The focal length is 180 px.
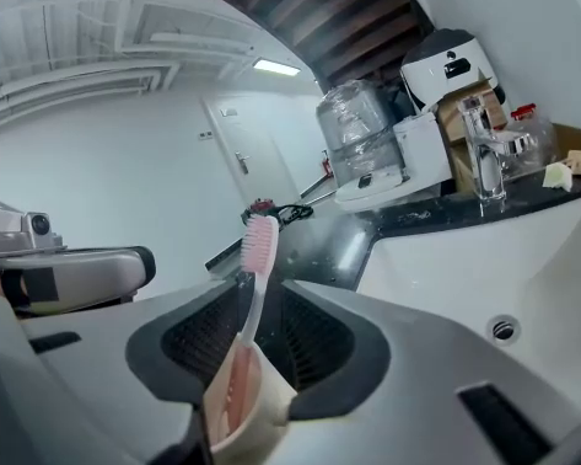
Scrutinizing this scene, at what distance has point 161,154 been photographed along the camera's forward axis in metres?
1.623

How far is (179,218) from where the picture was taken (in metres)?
1.815

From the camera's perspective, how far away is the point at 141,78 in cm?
117.7

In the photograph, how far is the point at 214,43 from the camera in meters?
1.286

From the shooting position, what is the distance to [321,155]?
4.153 m

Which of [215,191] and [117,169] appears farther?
[215,191]

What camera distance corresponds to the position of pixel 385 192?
0.940 m

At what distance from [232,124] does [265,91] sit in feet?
4.284

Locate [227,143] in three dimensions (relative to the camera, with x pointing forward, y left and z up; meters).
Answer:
(2.283, 0.860, 1.235)

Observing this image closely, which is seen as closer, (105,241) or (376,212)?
(376,212)

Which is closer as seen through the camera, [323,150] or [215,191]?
[215,191]

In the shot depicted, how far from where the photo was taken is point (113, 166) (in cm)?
125.4

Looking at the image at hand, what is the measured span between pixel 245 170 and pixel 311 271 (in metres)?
2.451

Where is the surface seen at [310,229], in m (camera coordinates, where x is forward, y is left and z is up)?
(0.527, -0.055, 0.008)

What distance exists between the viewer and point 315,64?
153.5cm

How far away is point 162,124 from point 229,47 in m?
1.324

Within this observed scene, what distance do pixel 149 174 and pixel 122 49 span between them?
4.153ft
